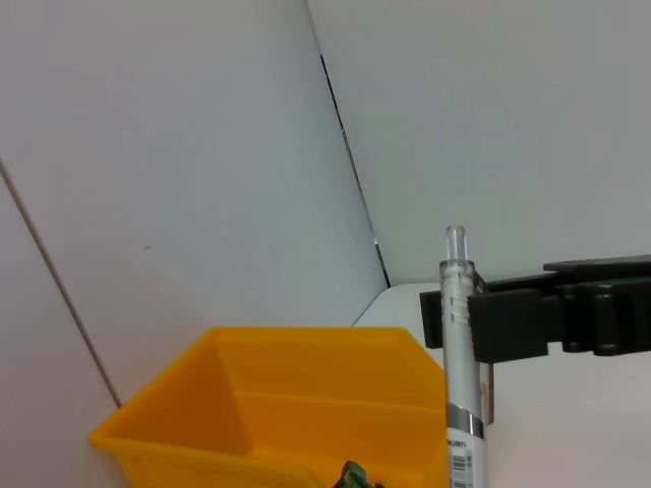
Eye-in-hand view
(1) In this picture, how far from the camera is point (253,92)? Reply in plain English.
Solution: Somewhere near 22.4 inches.
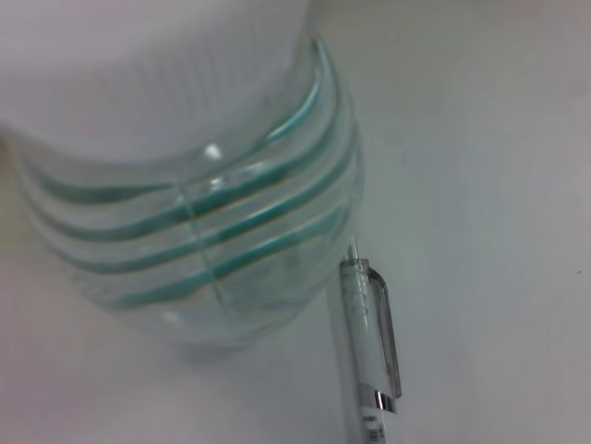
(2) In this picture, how far from the camera is point (363,113)? Reply in plain English.
Solution: Somewhere near 8.7 inches.
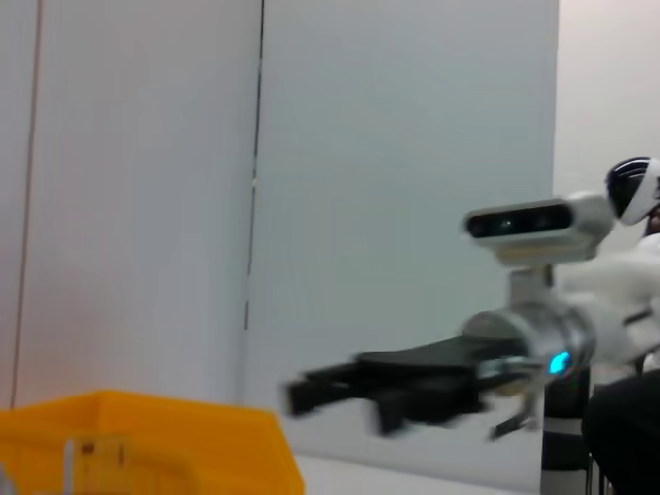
(3) In this picture, how far from the camera is point (500,453)? Reply in plain English.
Solution: Somewhere near 29.2 inches.
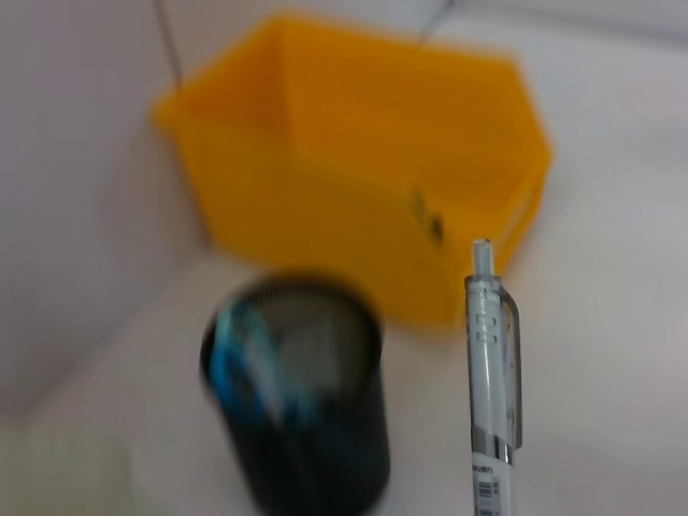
(4) In this picture, how far from the camera is point (658,295)? Reply in plain English.
Solution: Somewhere near 14.7 inches.
